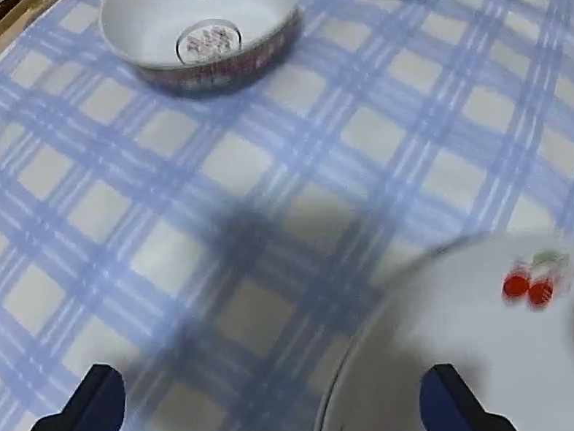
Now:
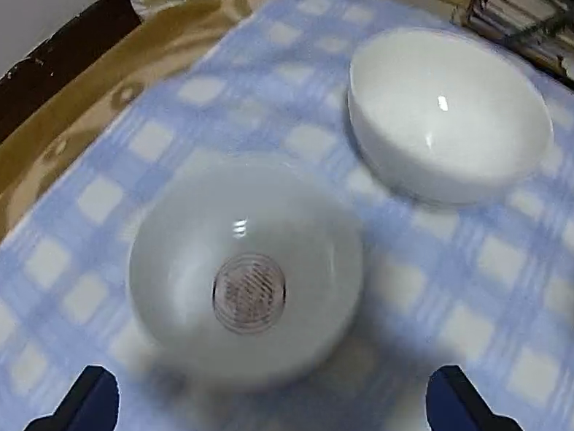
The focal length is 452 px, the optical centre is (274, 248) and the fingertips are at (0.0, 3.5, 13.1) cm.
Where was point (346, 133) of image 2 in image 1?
out of view
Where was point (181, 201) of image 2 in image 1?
out of view
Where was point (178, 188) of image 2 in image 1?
out of view
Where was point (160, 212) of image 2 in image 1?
out of view
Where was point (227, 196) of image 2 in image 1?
out of view
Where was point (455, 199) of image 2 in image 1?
out of view
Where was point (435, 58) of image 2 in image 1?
out of view
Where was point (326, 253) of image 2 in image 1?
[278, 5]
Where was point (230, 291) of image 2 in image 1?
[192, 46]
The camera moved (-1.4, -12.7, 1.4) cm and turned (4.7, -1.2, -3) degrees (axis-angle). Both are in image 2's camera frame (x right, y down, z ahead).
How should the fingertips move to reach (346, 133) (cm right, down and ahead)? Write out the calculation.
In image 1: out of view, so can't triangulate
Depth ≈ 30.2 cm
Right of the camera ≈ 5.0 cm
Down from the camera ≈ -7.9 cm
Offset = (right, down, depth) - fingertips = (5.0, -7.9, 30.2) - (0.0, 3.5, 13.1) = (5.0, -11.4, 17.1) cm
Would the fingertips close on that exact spot? no
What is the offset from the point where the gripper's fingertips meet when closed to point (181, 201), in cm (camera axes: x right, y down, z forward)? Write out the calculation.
In image 1: out of view, so can't triangulate
Depth ≈ 22.7 cm
Right of the camera = (x - centre x) * depth / focal length = (181 - 274) * 22.7 / 452 = -4.7 cm
Down from the camera = (y - centre y) * depth / focal length = (201 - 248) * 22.7 / 452 = -2.4 cm
Offset = (right, down, depth) - fingertips = (-4.7, -2.4, 22.7) - (0.0, 3.5, 13.1) = (-4.7, -5.9, 9.6) cm
Would the fingertips close on that exact spot? no
